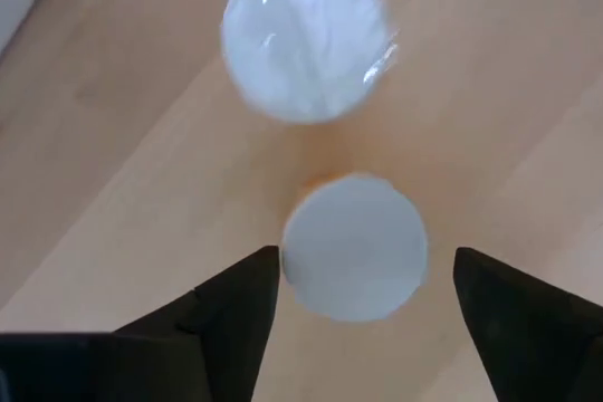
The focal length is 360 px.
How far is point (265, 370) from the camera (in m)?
0.180
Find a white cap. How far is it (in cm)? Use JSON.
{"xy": [354, 247], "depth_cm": 10.6}
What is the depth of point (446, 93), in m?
0.167
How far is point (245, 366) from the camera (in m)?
0.083
